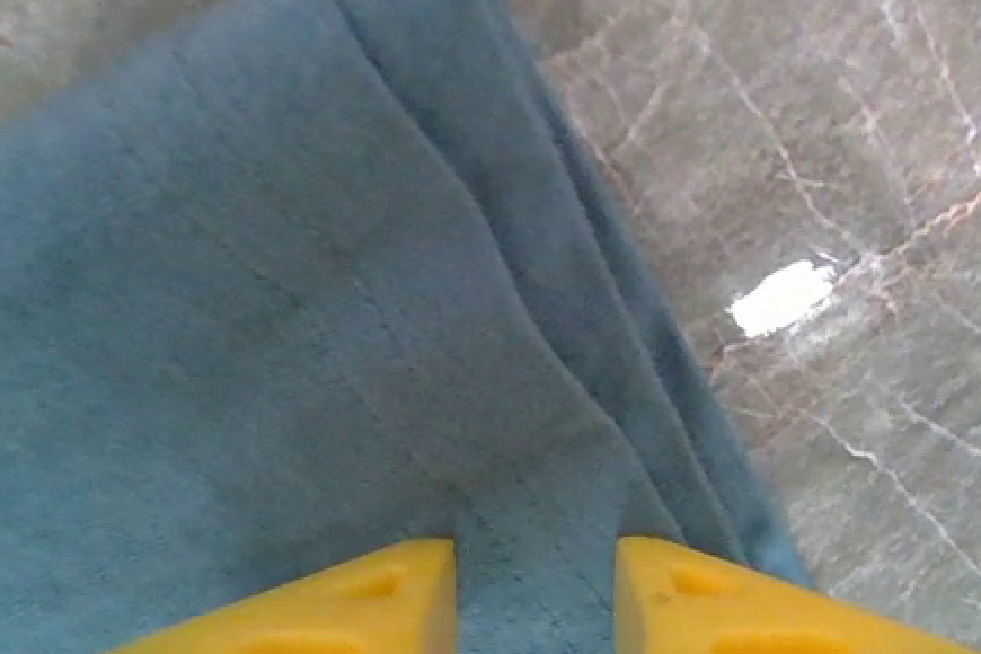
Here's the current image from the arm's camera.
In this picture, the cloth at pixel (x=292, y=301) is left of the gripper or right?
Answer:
My answer: left.
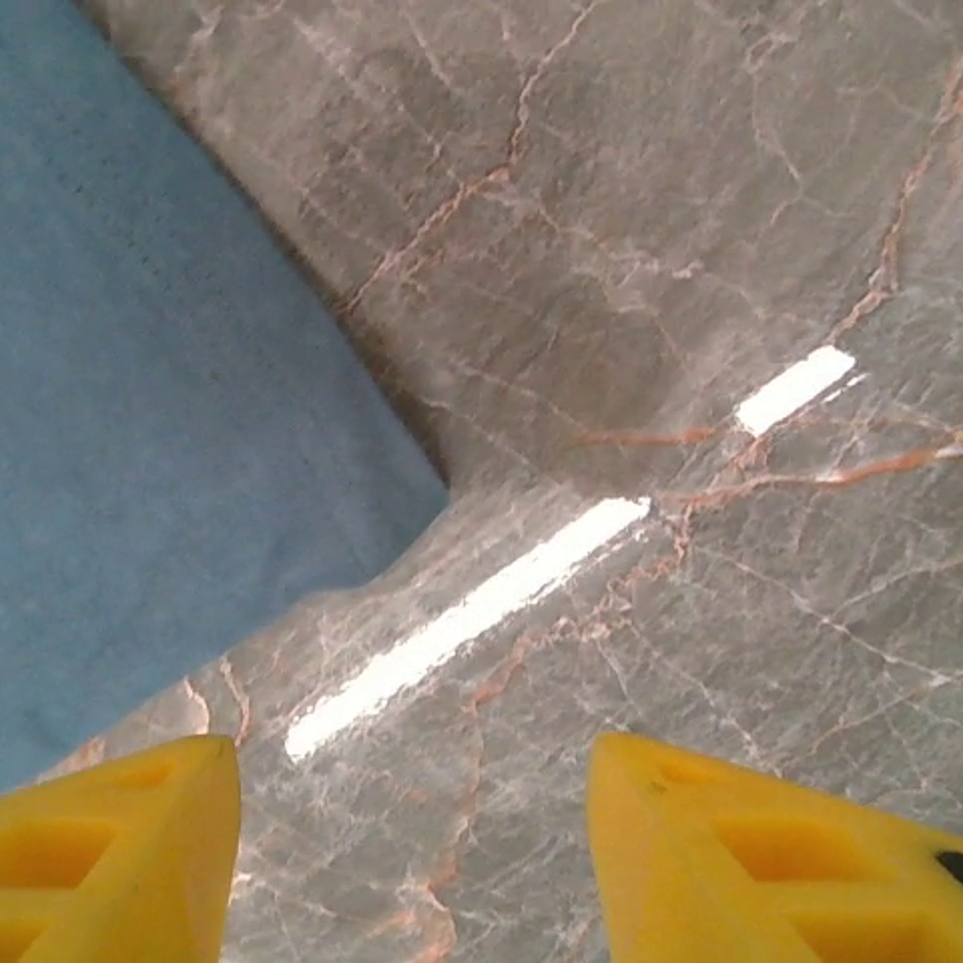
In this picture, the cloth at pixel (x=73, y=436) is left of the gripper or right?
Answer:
My answer: left.
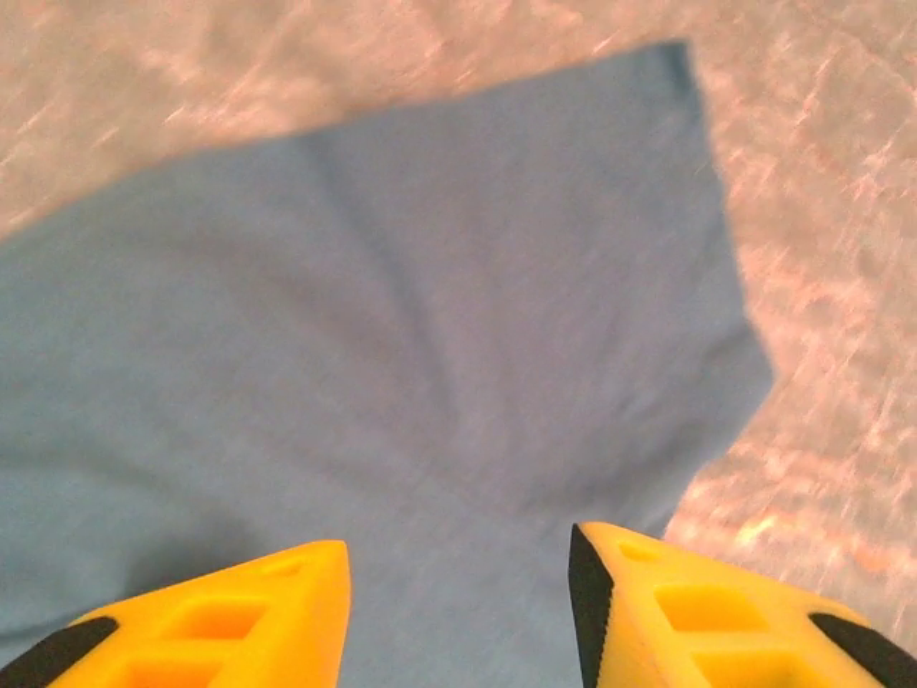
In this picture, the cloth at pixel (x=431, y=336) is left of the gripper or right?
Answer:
My answer: left.
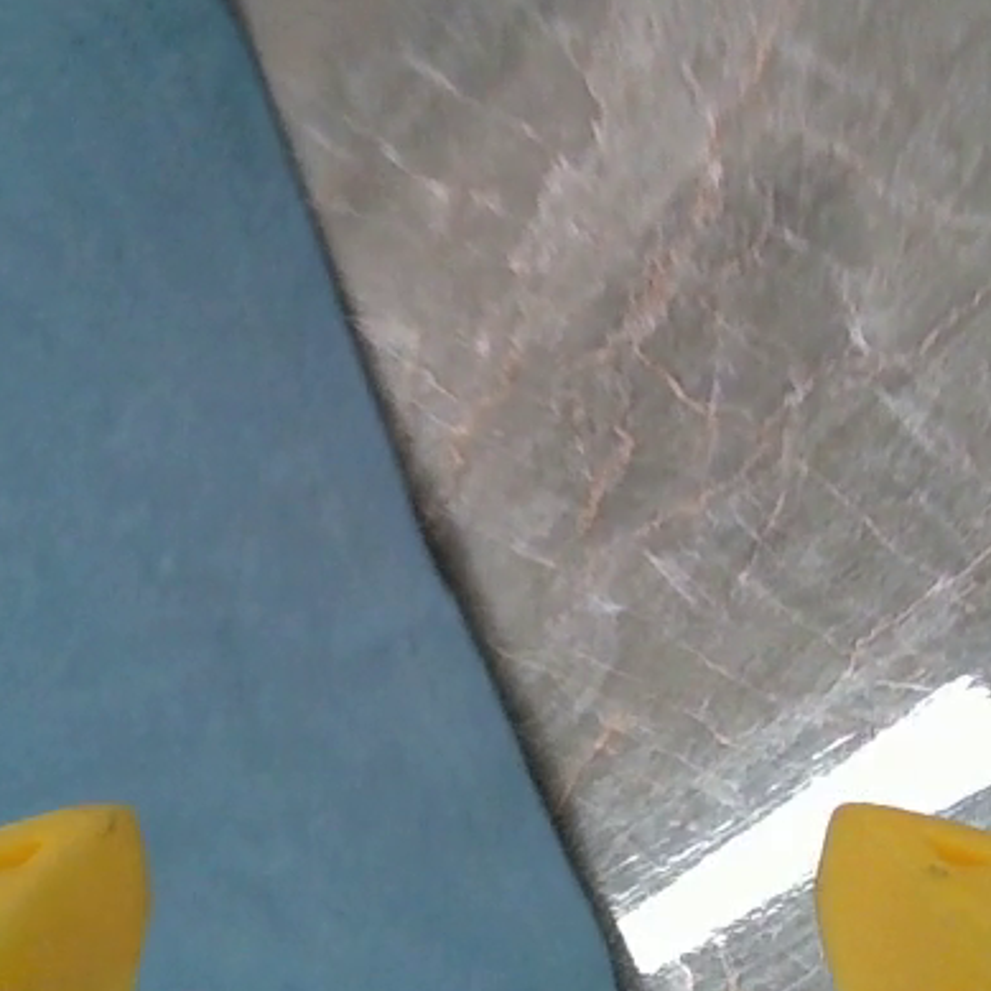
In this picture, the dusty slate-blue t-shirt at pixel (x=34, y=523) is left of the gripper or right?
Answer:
My answer: left.
